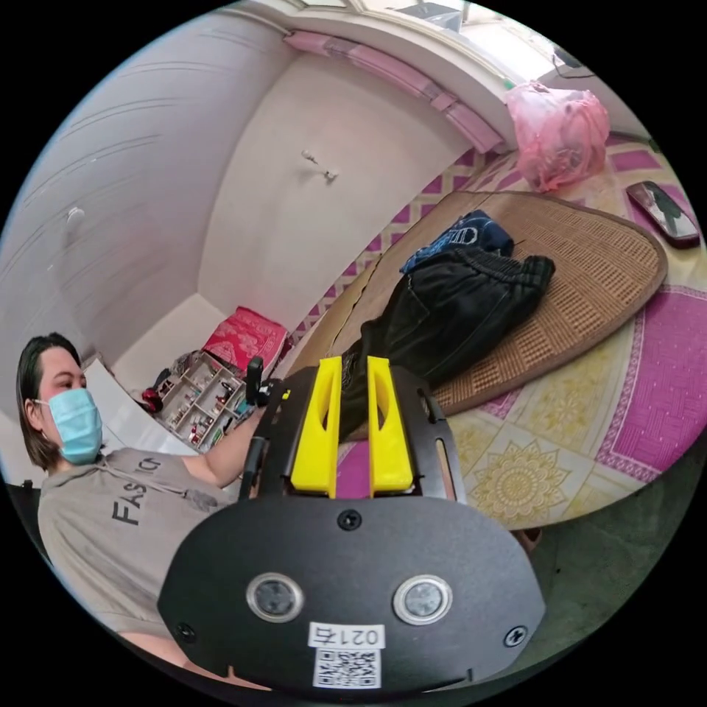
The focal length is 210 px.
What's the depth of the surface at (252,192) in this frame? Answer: 1.73 m
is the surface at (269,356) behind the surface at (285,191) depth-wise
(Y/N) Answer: Y
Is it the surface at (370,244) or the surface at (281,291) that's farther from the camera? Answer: The surface at (281,291)
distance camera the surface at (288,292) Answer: 2.69 m
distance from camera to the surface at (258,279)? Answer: 2.63 m
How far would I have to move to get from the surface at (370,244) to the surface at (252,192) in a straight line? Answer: 1.51 m
